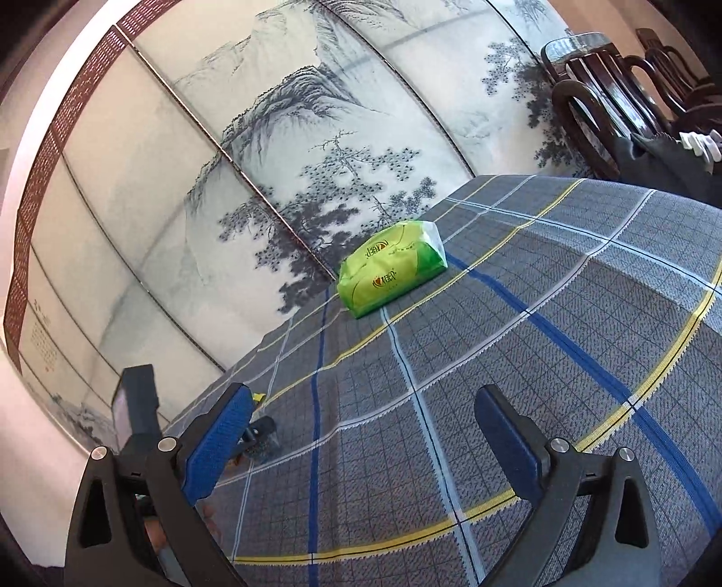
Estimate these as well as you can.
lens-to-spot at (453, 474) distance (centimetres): 12.8
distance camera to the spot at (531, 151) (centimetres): 65.6
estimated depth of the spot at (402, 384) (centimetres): 21.7
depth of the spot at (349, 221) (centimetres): 68.5
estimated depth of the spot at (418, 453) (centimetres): 15.6
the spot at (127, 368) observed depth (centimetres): 15.3
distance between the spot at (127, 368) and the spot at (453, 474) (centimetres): 23.7
